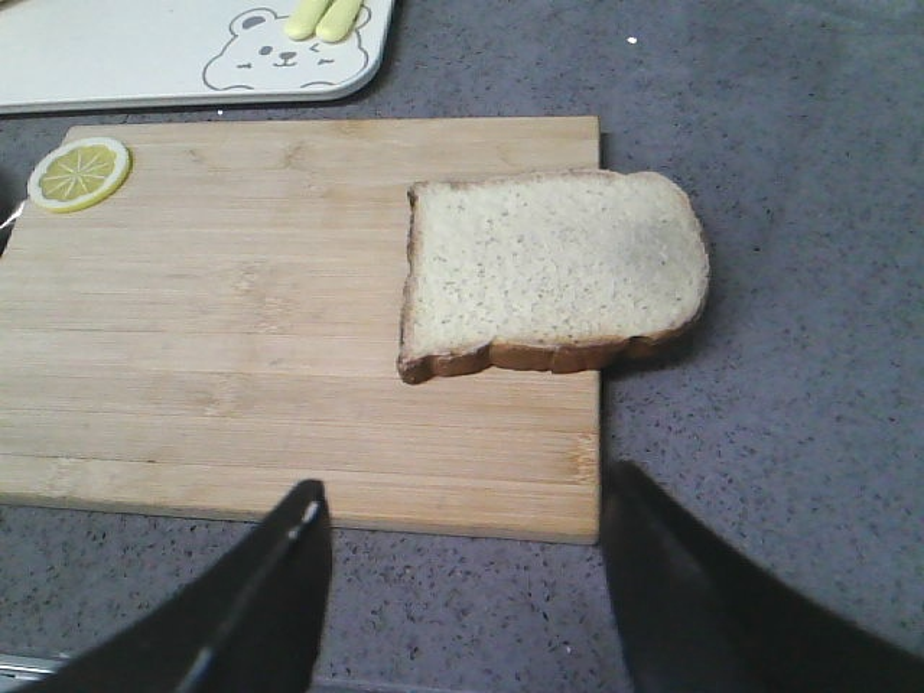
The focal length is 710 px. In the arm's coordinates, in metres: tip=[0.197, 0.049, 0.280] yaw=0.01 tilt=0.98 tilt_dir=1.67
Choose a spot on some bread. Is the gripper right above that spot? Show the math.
Bread: at (569, 270)
Spot straight below the gripper: (541, 692)
Gap right in the image: about 0.028 m
Gap up in the image: about 0.166 m
Image right, in the arm's axes = (cos(yaw), sin(yaw)) = (cos(0.01), sin(0.01)) = (1.000, 0.010)
Image up, in the arm's axes = (-sin(yaw), cos(yaw)) = (-0.010, 1.000)
Move = gap right * image right + gap up * image up = 0.028 * (1.000, 0.010) + 0.166 * (-0.010, 1.000) = (0.026, 0.166) m
New position = tip + move = (0.197, 0.049) + (0.026, 0.166) = (0.223, 0.215) m
Distance to move = sqrt(0.026^2 + 0.166^2) = 0.168 m
Lined up (within 0.02 m)? 0.168 >= 0.02, so no
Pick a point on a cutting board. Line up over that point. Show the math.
Cutting board: at (199, 324)
Spot straight below the gripper: (541, 692)
Gap right in the image: about -0.153 m
Gap up in the image: about 0.165 m
Image right, in the arm's axes = (cos(yaw), sin(yaw)) = (cos(0.01), sin(0.01)) = (1.000, 0.010)
Image up, in the arm's axes = (-sin(yaw), cos(yaw)) = (-0.010, 1.000)
Move = gap right * image right + gap up * image up = -0.153 * (1.000, 0.010) + 0.165 * (-0.010, 1.000) = (-0.155, 0.163) m
New position = tip + move = (0.197, 0.049) + (-0.155, 0.163) = (0.042, 0.212) m
Distance to move = sqrt((-0.155)^2 + 0.163^2) = 0.225 m
Already lined up (within 0.02 m)? 0.225 >= 0.02, so no
